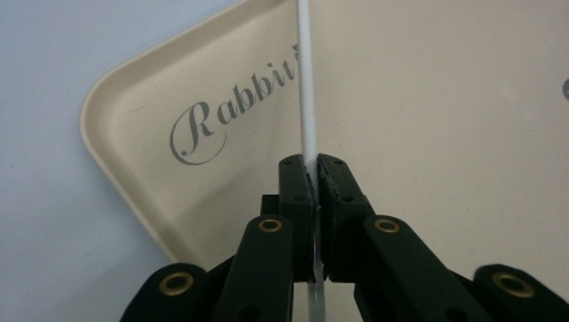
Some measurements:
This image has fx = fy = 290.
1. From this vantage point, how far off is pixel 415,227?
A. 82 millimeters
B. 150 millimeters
B.
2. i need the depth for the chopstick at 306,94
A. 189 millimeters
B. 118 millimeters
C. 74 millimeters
B.
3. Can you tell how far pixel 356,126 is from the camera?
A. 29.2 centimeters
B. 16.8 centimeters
B.
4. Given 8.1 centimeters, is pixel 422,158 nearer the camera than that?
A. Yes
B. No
B.
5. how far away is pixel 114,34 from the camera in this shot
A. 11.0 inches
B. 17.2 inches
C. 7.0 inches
C.
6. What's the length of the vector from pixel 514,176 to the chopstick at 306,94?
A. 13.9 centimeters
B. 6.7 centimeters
A.
